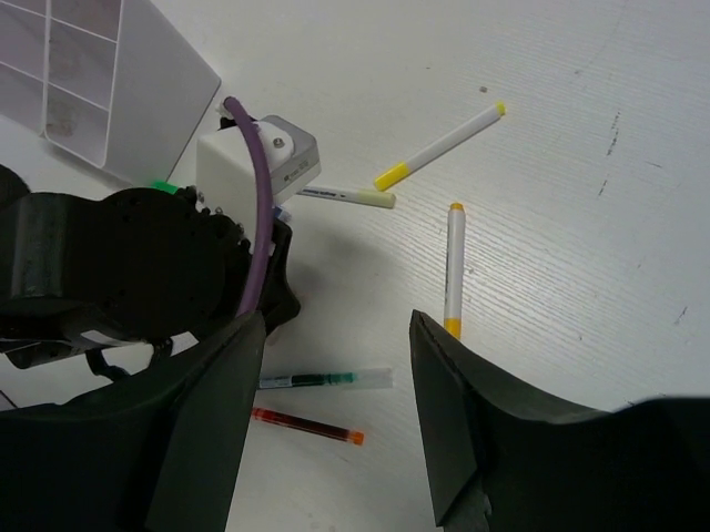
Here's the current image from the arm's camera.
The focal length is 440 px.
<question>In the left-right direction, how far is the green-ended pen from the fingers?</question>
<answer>17 millimetres to the right</answer>
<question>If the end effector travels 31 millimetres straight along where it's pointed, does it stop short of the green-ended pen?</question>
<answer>Yes</answer>
